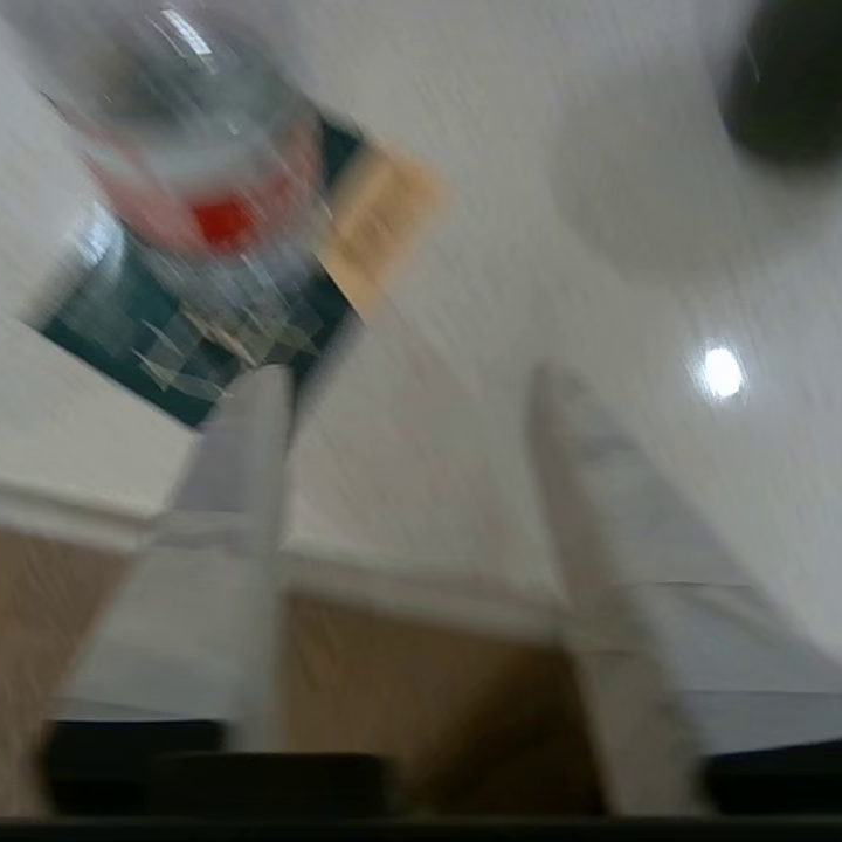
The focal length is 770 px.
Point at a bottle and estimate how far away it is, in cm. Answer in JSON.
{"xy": [179, 103], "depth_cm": 15.1}
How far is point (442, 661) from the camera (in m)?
0.254
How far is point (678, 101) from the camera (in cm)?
29.0
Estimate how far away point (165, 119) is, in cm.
15.4
